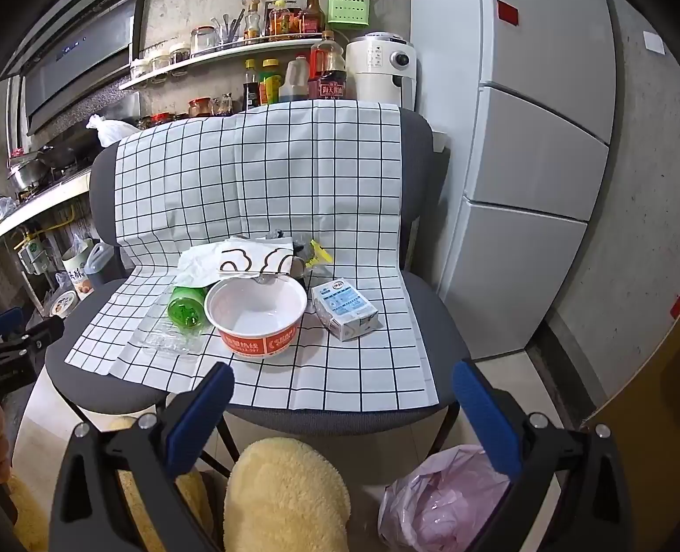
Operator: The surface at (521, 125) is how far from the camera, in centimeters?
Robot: About 41.5 centimeters
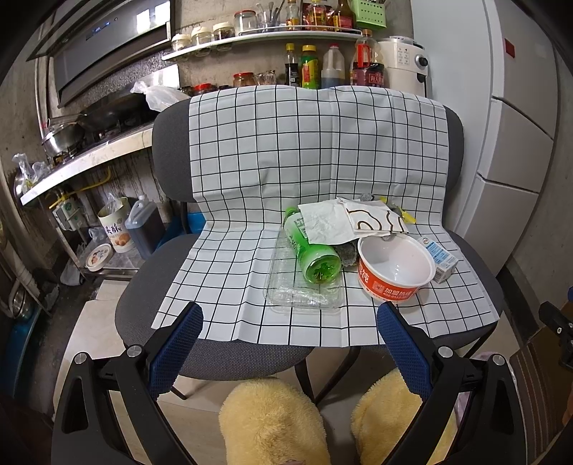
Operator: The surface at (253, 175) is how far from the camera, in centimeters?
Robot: About 48.6 centimeters
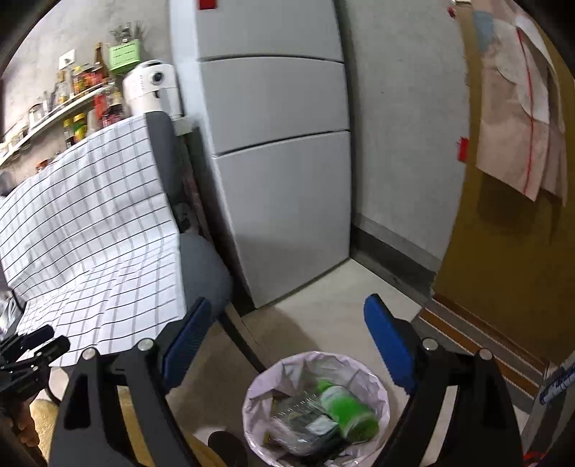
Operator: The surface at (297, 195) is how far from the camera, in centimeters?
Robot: About 72.0 centimeters
